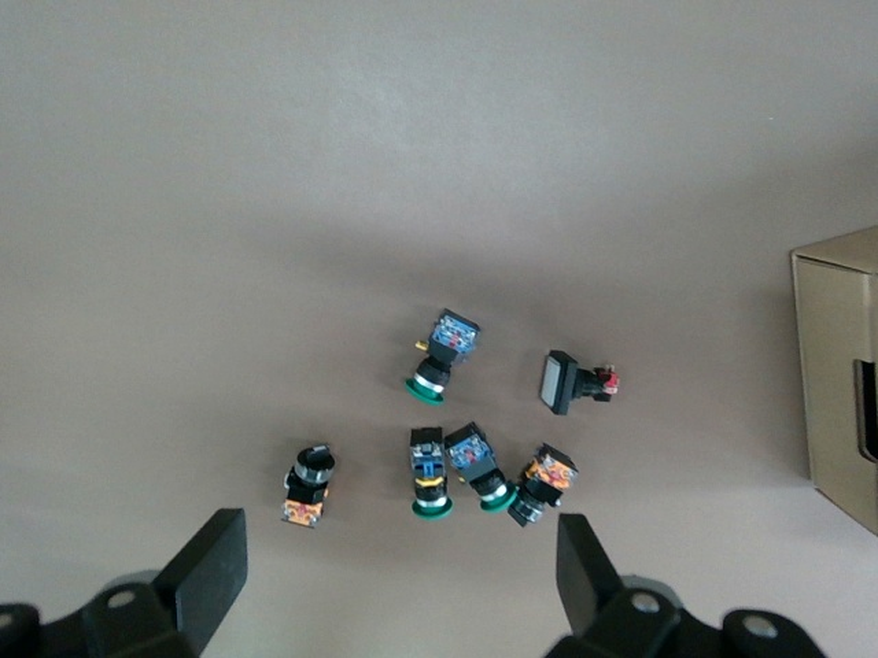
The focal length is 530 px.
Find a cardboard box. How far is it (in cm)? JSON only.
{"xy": [833, 270], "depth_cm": 40.9}
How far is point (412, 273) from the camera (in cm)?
45.7
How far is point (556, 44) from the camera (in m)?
0.412
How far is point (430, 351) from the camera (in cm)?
45.1
